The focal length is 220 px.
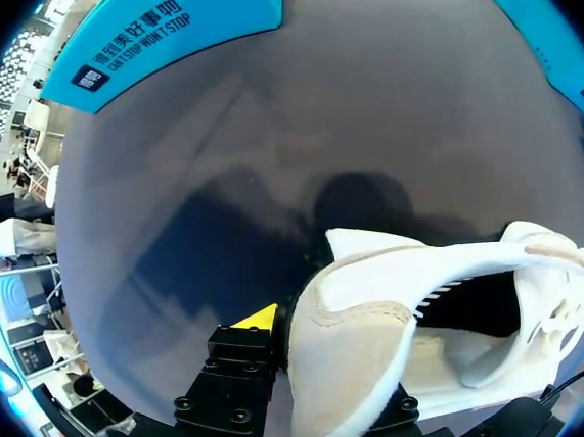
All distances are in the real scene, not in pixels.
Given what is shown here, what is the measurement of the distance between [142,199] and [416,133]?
10.48 inches

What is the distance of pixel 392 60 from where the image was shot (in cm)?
13.9

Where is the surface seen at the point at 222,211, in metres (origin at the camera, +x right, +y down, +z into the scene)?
(-0.057, -0.006, 0.171)

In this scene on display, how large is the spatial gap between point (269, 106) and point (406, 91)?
11.6cm

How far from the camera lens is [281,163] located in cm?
16.0

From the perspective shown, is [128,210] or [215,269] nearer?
[215,269]

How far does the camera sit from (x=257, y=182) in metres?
0.16

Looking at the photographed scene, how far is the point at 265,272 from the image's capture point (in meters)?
0.16

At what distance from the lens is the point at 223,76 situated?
17.2 centimetres

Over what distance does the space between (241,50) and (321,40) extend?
0.08 meters

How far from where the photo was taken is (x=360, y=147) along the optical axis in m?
0.15

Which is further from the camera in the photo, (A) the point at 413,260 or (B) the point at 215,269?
(B) the point at 215,269

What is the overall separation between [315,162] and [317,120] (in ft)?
0.11

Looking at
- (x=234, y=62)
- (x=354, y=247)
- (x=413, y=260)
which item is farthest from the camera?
(x=234, y=62)

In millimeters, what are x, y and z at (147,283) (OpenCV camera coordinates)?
(-160, 71, 193)

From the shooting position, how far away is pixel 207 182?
0.570ft

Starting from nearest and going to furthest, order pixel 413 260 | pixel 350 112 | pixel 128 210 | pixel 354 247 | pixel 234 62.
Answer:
pixel 413 260 < pixel 354 247 < pixel 350 112 < pixel 234 62 < pixel 128 210

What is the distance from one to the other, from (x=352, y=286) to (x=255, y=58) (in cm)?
21.0

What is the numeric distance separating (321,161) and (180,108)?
0.519ft

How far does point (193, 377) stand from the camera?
0.606ft

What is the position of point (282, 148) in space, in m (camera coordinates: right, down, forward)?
(-0.007, -0.054, 0.160)

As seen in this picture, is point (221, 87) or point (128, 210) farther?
point (128, 210)

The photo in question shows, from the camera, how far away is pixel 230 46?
0.562ft
